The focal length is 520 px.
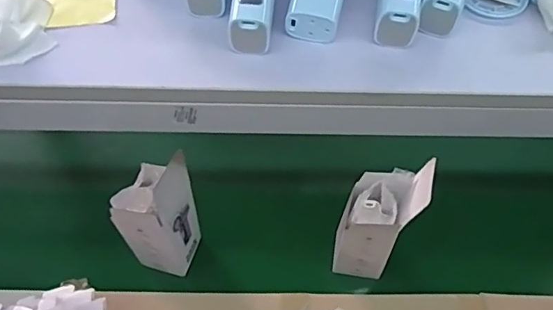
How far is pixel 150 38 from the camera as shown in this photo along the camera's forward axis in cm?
41.7

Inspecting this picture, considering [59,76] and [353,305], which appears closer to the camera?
[59,76]

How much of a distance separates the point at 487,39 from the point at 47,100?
35.0 cm

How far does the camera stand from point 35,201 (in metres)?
0.943

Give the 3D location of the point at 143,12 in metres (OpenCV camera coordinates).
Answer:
(-0.111, -0.119, 0.432)

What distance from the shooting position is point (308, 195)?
1.160 meters

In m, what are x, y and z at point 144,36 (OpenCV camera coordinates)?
(-0.106, -0.096, 0.418)

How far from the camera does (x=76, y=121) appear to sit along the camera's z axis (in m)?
0.413

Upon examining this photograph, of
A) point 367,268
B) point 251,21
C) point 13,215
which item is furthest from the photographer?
point 13,215

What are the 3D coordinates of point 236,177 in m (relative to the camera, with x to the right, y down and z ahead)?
(-0.087, 0.049, 1.138)

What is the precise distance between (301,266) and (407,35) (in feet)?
2.807

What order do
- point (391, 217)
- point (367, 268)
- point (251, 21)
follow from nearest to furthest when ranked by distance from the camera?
1. point (251, 21)
2. point (391, 217)
3. point (367, 268)

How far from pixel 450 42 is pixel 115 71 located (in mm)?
266

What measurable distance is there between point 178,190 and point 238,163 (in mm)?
470

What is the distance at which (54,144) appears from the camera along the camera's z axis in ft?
3.103

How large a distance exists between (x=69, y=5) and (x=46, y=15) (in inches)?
0.79

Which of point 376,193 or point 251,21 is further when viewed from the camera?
point 376,193

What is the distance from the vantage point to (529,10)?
0.432 m

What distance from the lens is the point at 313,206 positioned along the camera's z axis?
1.164 metres

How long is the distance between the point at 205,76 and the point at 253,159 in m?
0.734

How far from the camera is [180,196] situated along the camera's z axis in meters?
0.677

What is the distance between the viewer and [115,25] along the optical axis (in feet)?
1.386

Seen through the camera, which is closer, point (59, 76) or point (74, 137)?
point (59, 76)
